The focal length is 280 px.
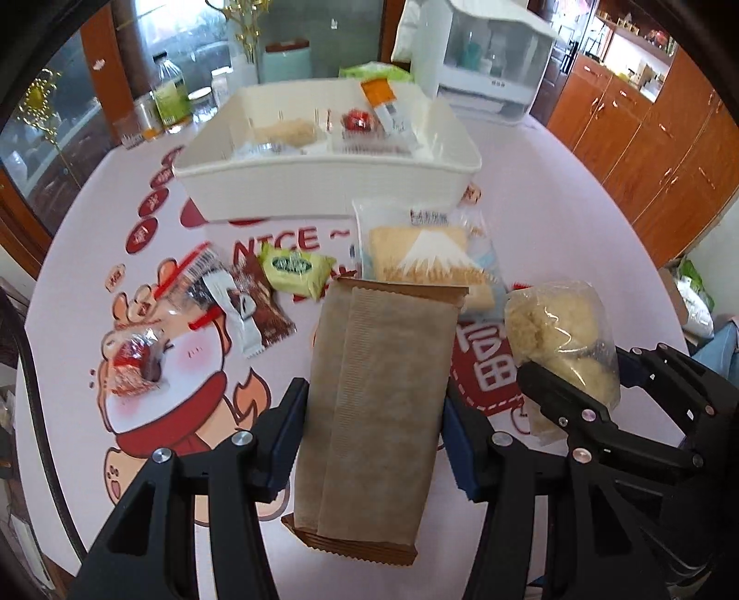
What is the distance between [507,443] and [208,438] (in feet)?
0.716

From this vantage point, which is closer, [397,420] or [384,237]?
[397,420]

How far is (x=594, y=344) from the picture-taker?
11.2 cm

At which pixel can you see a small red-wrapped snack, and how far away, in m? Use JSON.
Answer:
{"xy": [355, 123], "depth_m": 0.353}

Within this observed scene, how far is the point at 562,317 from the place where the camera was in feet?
0.393

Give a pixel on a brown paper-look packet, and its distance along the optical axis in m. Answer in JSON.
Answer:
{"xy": [378, 393], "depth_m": 0.101}

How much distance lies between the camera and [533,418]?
0.427ft

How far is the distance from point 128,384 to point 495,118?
0.744 metres

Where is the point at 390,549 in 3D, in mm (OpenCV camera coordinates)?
(10, 99, 88)

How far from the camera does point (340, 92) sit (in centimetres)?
33.8

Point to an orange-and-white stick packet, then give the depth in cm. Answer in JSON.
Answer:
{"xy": [385, 108], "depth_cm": 32.7}

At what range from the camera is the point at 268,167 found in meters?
0.221

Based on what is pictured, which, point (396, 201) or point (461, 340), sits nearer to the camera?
point (461, 340)

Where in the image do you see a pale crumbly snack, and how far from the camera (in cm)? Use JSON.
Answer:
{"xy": [286, 132], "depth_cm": 33.5}

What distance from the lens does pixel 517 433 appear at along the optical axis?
208mm

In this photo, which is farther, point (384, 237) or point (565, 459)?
point (384, 237)

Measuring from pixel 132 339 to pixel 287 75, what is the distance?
511 mm

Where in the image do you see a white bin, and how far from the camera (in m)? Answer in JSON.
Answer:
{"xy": [323, 184], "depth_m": 0.249}

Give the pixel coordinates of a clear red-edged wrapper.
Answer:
[194,276]

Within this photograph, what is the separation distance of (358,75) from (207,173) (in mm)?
391

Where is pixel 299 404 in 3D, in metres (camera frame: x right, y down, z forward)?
(-0.025, 0.034, 0.100)

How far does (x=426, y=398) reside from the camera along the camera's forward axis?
10.0 cm

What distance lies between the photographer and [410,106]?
0.362m
